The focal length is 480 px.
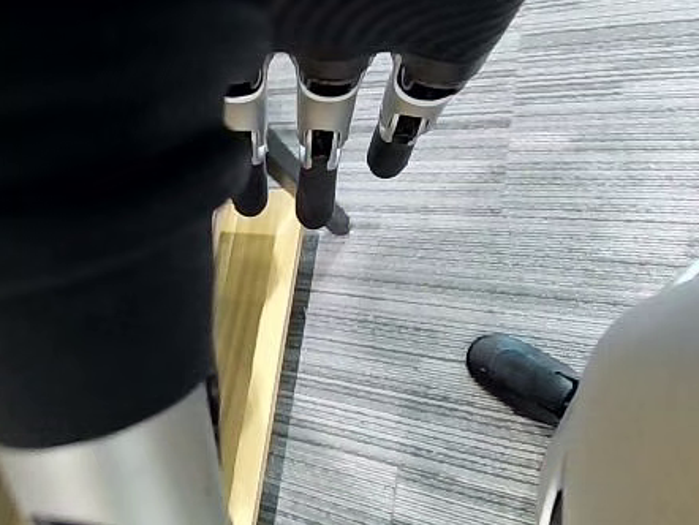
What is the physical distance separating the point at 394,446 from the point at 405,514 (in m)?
0.069

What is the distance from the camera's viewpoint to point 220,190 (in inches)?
2.16

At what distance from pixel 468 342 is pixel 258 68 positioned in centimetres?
53.7

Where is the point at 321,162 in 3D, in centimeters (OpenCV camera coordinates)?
(-0.9, -3.2, 15.0)

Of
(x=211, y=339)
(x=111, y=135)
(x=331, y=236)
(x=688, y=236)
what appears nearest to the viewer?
(x=111, y=135)

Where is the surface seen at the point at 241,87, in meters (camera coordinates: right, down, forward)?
(-0.022, -0.036, 0.094)

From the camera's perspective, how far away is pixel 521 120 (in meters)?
0.597

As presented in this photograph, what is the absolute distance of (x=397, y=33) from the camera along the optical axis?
0.074 m

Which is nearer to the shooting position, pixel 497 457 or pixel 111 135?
pixel 111 135

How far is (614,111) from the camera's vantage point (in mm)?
573

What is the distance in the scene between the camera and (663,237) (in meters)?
0.537

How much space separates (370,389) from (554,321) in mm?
214

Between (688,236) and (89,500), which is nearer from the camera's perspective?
(89,500)

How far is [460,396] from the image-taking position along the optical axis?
1.821 feet

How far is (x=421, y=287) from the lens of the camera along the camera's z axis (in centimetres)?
58.9

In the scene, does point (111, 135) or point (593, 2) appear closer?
point (111, 135)

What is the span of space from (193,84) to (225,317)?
50.6 cm

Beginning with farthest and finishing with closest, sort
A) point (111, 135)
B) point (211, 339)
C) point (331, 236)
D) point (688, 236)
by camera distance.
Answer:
point (331, 236) > point (688, 236) > point (211, 339) > point (111, 135)

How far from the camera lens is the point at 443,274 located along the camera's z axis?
585 millimetres

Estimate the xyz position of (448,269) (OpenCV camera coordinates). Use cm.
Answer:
(11.4, 0.8, 58.6)

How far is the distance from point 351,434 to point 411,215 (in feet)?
0.897

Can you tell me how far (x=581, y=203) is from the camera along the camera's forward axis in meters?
0.563

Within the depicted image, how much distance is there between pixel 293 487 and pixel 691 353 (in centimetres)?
50.3
